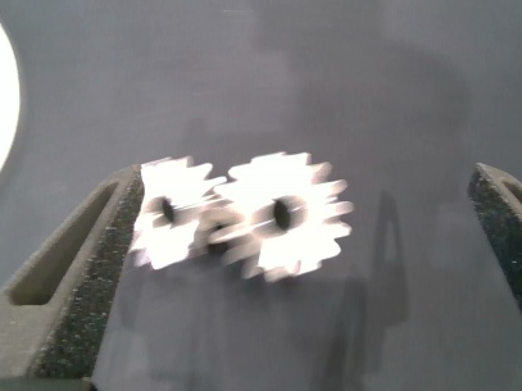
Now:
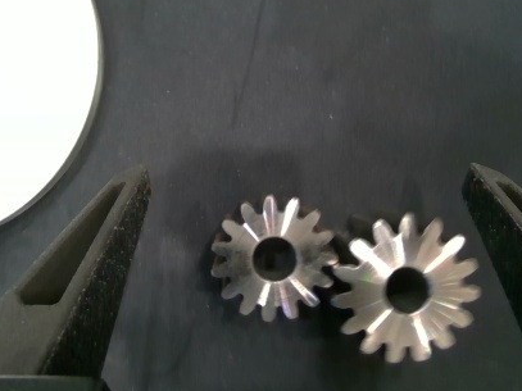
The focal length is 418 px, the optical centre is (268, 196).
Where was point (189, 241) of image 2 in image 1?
hidden
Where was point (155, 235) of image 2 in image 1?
hidden
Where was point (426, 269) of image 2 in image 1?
[301, 190]
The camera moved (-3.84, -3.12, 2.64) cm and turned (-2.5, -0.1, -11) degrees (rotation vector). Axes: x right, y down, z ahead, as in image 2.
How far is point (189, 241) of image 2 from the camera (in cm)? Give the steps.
Match in image 1: hidden, so can't triangulate
Estimated depth ≈ 16.2 cm
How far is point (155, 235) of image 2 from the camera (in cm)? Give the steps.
Match in image 1: hidden, so can't triangulate
Estimated depth ≈ 16.1 cm
